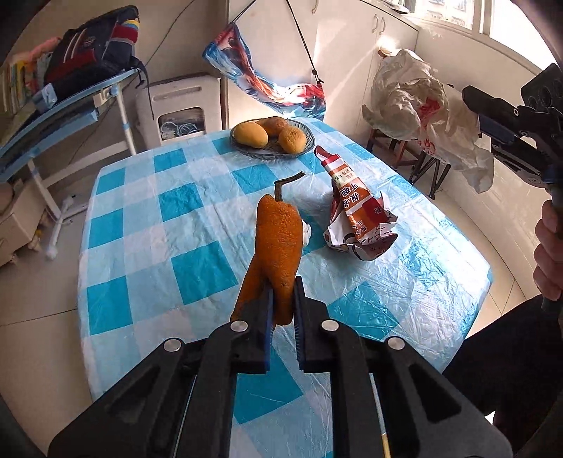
How far away does the checked-cloth table at (197, 218) sit from the point where this was shot? In cm, please. Round it. Just the number.
Answer:
24
Could you work out the distance between the spot at pixel (163, 86) and the fruit bowl at (273, 141)? In cm, please. Round it. Just the number.
Answer:
65
distance from camera to the fruit bowl at (273, 141)? In cm, please. Round it. Just the number.
Answer:
36
Please tell me the depth of the spot at pixel (186, 170) as seen from the camera. In cm, please. Round it. Just the number.
Answer:
30
